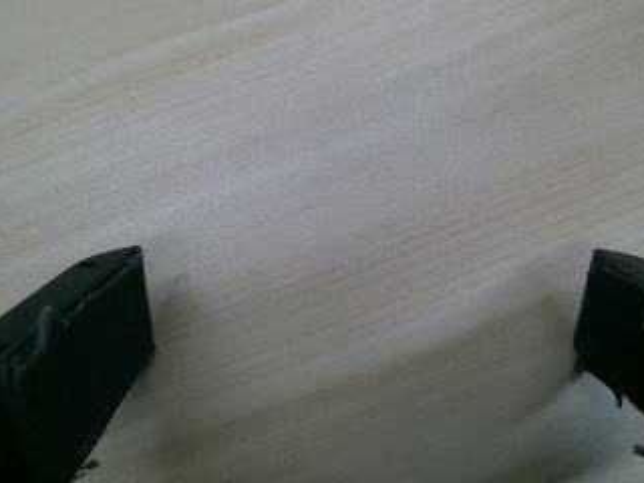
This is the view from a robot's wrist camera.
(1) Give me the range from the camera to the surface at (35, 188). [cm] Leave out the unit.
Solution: 11
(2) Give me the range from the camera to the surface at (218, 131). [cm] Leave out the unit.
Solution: 12
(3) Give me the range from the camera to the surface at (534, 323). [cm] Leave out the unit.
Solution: 11
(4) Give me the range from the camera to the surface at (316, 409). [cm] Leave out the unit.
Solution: 10
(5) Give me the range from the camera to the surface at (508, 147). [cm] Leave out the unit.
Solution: 12
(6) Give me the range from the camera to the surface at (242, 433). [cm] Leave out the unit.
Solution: 10
